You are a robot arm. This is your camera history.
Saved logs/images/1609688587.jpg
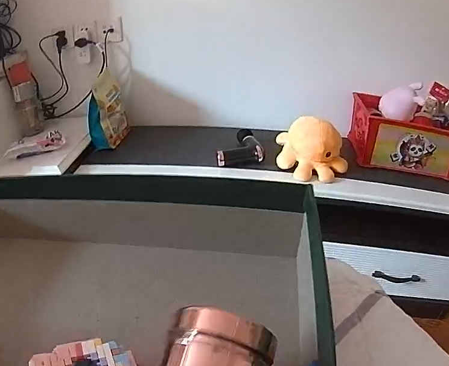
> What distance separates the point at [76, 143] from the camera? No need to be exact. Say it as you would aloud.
One hundred five centimetres
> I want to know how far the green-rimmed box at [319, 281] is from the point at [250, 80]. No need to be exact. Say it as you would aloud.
One hundred seven centimetres
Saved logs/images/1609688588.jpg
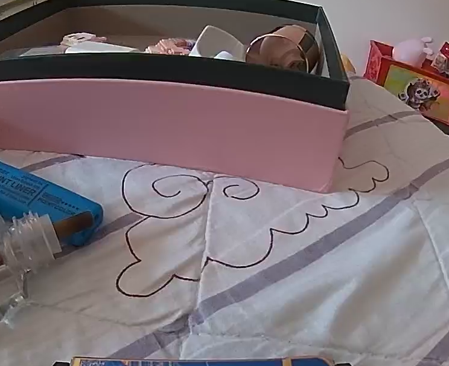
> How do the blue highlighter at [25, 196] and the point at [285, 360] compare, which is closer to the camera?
The point at [285, 360]
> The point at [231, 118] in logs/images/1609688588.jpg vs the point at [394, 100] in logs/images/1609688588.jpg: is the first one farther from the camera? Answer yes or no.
No
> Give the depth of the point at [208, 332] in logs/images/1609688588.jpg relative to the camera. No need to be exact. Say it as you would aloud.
Twelve centimetres
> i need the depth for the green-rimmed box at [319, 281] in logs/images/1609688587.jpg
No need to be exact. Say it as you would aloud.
Sixteen centimetres
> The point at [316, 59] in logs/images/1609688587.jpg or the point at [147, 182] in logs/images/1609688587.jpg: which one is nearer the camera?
The point at [147, 182] in logs/images/1609688587.jpg
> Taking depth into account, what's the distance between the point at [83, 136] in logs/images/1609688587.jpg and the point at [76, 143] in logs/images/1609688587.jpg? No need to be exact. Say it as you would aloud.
Four centimetres
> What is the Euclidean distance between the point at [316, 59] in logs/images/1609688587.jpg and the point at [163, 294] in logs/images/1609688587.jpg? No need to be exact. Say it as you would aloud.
One hundred six centimetres
